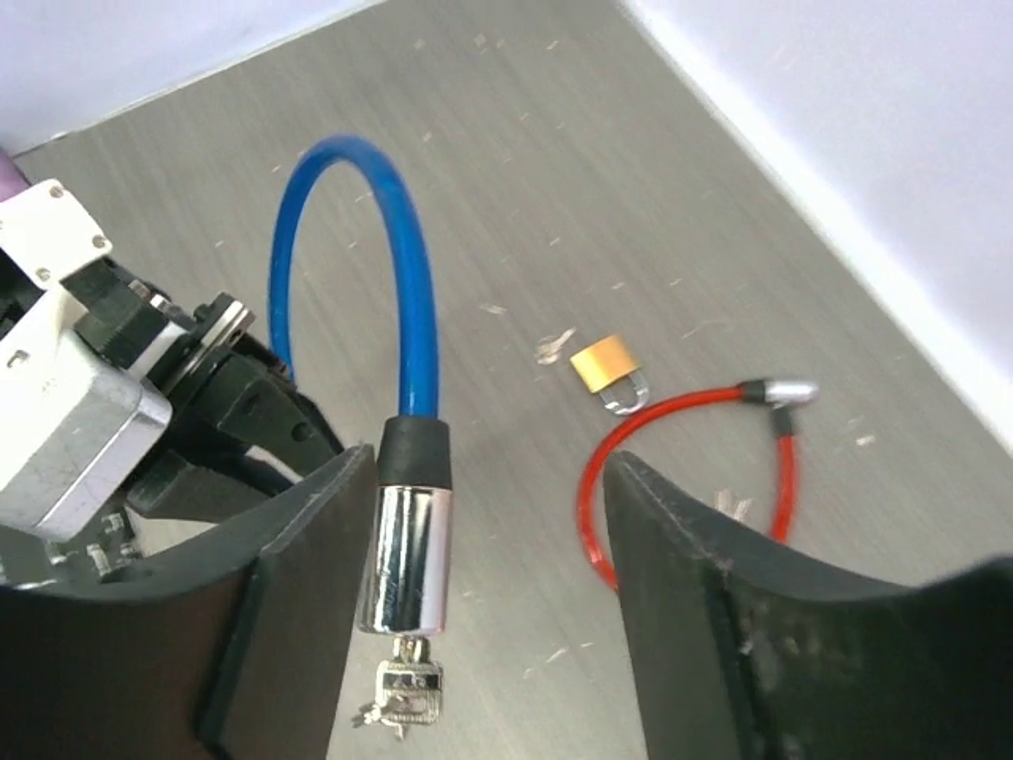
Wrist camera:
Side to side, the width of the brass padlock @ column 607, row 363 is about 2.0 inches.
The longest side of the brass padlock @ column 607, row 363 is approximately 2.8 inches.
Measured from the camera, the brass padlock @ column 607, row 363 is 22.2 inches away.
